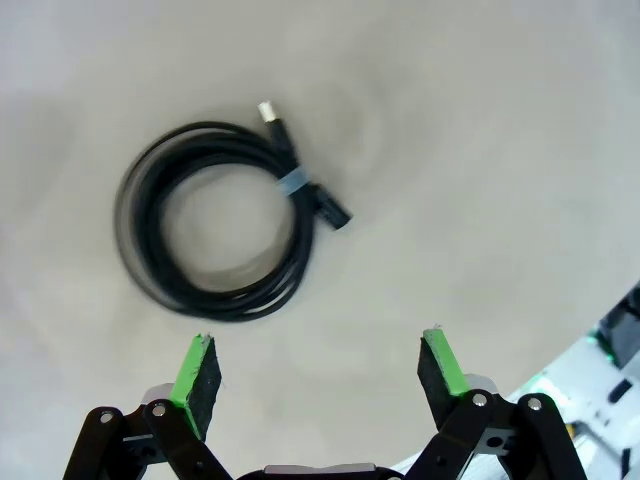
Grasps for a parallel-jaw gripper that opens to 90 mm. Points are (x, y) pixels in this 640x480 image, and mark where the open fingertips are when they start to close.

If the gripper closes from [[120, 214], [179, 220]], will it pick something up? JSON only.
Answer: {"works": true}

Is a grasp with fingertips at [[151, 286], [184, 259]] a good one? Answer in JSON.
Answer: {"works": true}

